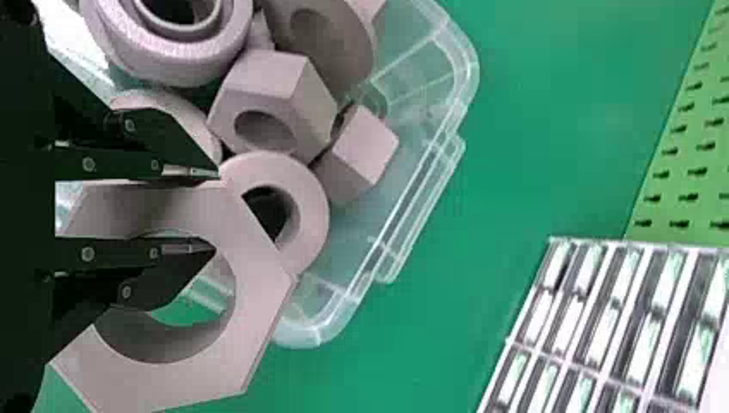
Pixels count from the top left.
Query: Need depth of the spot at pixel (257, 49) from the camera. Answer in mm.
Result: 299 millimetres
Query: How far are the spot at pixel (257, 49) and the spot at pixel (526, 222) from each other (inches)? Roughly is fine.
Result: 17 inches
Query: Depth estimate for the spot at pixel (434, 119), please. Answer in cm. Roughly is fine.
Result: 31 centimetres
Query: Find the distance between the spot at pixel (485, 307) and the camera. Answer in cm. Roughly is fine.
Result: 50 centimetres
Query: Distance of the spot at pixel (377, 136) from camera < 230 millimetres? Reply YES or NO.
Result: NO
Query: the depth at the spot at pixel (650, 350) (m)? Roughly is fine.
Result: 0.37 metres
